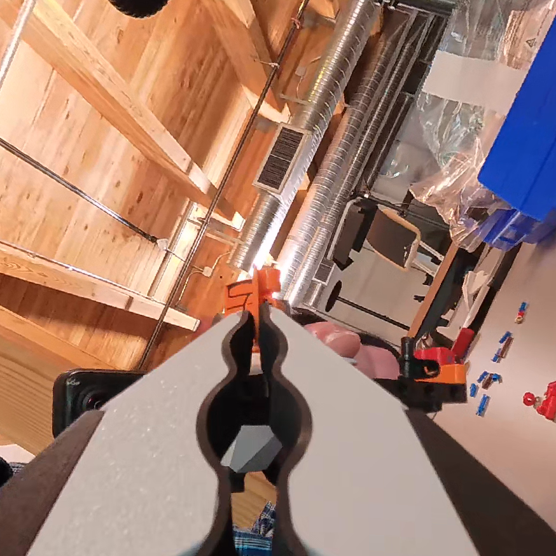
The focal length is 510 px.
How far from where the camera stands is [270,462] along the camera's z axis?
0.199 m

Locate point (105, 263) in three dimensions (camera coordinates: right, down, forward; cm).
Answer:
(-150.1, -6.8, 441.8)

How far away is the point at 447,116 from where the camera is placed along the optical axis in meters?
0.573

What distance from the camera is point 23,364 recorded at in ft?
2.876

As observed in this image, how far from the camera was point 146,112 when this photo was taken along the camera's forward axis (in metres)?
3.618

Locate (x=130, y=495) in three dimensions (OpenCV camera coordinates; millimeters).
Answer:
(-22, 33, 71)

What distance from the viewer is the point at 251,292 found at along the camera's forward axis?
6.05 inches

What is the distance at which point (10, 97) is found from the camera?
3.102 metres

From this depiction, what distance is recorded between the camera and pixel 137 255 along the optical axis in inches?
191.07

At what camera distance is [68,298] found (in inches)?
162.03

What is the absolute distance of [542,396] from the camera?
34.2 centimetres
